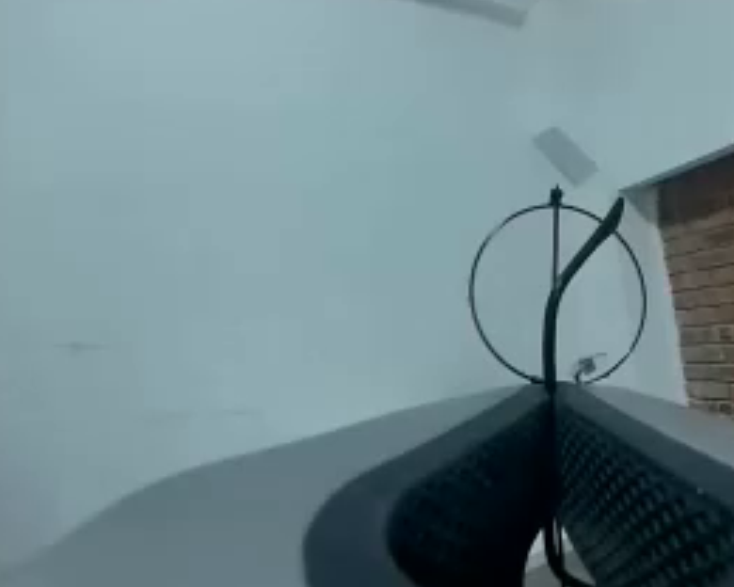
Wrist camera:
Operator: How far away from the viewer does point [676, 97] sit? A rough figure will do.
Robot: ~94 cm
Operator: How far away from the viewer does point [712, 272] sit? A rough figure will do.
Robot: ~104 cm
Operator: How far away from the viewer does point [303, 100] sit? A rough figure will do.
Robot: ~120 cm
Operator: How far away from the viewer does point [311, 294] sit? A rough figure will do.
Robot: ~119 cm
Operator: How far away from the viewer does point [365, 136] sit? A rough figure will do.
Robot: ~123 cm
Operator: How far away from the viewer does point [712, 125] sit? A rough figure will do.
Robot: ~84 cm
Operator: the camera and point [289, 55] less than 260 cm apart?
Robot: yep
